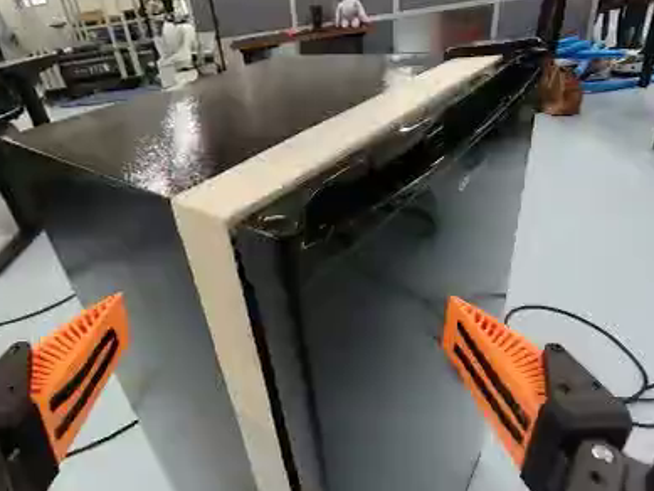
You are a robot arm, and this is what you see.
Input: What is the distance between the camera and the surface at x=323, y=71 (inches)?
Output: 19.5 inches
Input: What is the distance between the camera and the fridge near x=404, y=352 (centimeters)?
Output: 34.3 centimeters
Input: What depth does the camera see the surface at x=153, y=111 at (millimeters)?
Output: 404 millimeters
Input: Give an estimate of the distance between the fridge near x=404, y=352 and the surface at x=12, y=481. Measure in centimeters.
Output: 28.7 centimeters
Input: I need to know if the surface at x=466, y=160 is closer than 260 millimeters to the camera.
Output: no
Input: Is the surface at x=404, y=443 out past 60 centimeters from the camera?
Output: no
